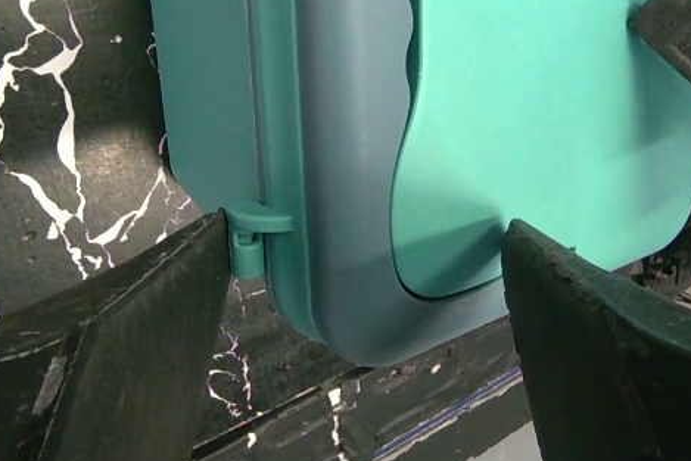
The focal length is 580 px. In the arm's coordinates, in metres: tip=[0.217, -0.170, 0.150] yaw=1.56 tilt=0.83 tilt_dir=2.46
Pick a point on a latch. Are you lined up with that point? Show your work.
Latch: pixel (252, 220)
Where the gripper would land if lowered straight down: (363, 227)
Gap right in the picture ~ -0.030 m
Gap up in the picture ~ 0.008 m
Picture right, in the arm's axes = (cos(yaw), sin(yaw)) = (cos(1.56), sin(1.56)) = (0.011, 1.000)
Picture up, in the arm's axes = (-sin(yaw), cos(yaw)) = (-1.000, 0.011)
Move = gap right * picture right + gap up * picture up = -0.030 * (0.011, 1.000) + 0.008 * (-1.000, 0.011) = (-0.008, -0.030) m
New position = tip + move = (0.217, -0.170) + (-0.008, -0.030) = (0.209, -0.200) m
Length of the move = sqrt((-0.008)**2 + (-0.030)**2) = 0.031 m
Lined up (within 0.02 m)? 0.031 >= 0.02, so no
